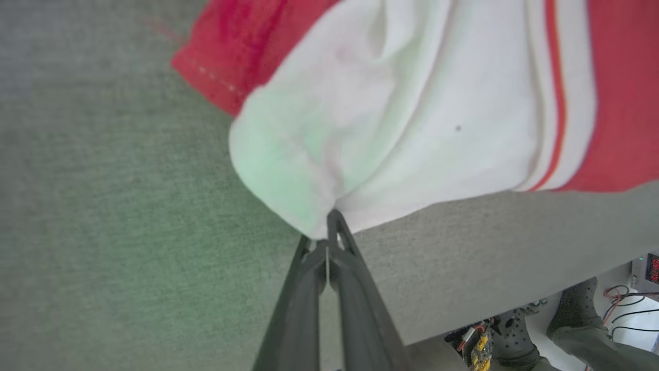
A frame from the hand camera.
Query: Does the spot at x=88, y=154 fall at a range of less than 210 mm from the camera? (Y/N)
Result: Y.
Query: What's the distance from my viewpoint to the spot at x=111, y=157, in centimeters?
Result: That's 8.9 cm.
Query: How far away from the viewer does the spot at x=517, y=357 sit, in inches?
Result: Depth: 25.2 in.
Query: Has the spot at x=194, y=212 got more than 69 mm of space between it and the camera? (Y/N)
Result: Y.
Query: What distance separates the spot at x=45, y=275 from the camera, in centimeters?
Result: Looks like 9.6 cm.
